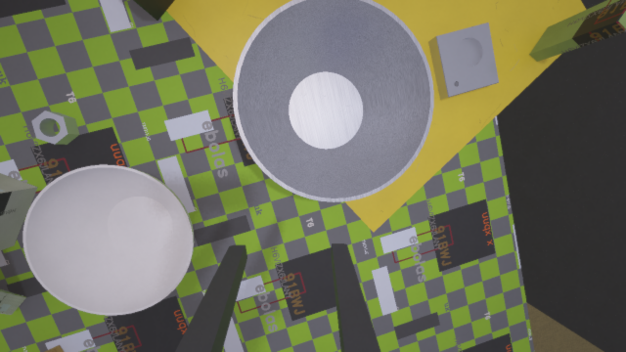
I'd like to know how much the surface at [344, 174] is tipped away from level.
around 52 deg
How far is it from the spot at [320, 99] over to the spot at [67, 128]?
around 0.23 m
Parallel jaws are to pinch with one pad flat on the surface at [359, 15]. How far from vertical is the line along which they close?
around 59 deg
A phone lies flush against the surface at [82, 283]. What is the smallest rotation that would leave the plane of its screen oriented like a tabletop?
around 58 deg
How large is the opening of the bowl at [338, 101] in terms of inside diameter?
around 0.16 m
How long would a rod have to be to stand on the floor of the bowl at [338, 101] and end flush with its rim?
around 0.05 m
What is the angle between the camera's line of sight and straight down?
around 9 deg
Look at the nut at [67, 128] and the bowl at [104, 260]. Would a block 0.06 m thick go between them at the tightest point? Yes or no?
no
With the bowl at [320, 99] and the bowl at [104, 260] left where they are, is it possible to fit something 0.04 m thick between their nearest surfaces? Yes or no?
yes
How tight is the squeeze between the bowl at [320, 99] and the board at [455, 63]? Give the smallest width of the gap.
around 0.06 m
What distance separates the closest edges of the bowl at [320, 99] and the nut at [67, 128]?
around 0.16 m
